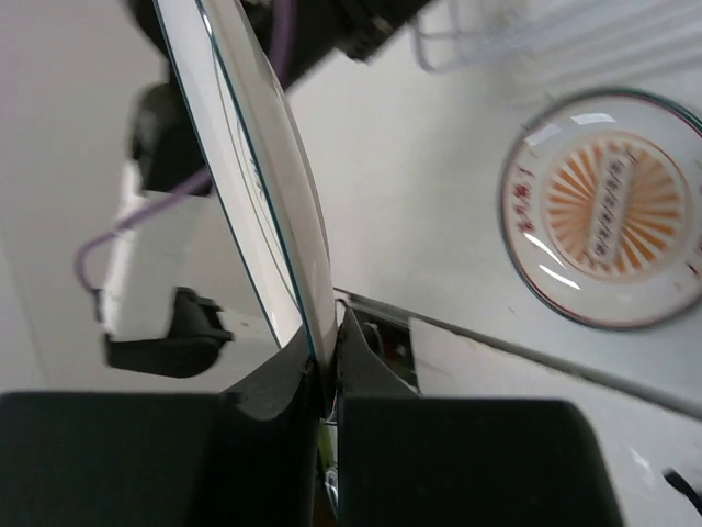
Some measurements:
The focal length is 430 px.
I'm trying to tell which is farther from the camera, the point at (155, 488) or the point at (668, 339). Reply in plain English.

Probably the point at (668, 339).

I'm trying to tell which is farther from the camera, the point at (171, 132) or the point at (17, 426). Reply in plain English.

Probably the point at (171, 132).

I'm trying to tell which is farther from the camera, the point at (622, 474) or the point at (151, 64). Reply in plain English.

Probably the point at (151, 64).

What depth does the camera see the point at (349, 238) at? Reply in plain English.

Around 79.6 centimetres.

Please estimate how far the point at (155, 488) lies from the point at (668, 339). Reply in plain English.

41.8 centimetres or so.

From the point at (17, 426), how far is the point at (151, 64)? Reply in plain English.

Somewhere around 97.2 centimetres.

